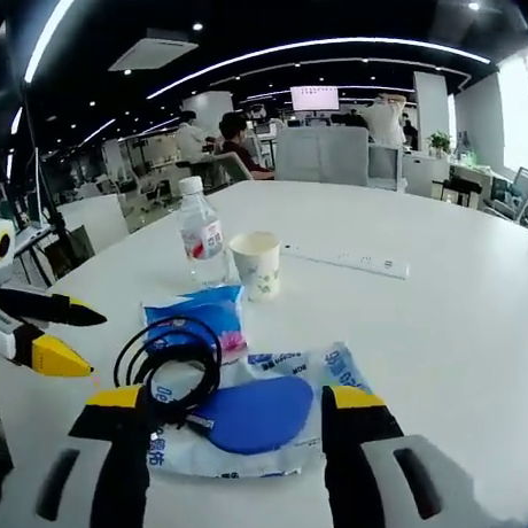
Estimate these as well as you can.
The breadth of the paper cup is about 0.057 meters.
The longest visible dimension of the paper cup is 0.102 meters.
Straight-line distance, the paper cup seen at (259, 274) to the white power strip seen at (385, 266): 0.247 meters.
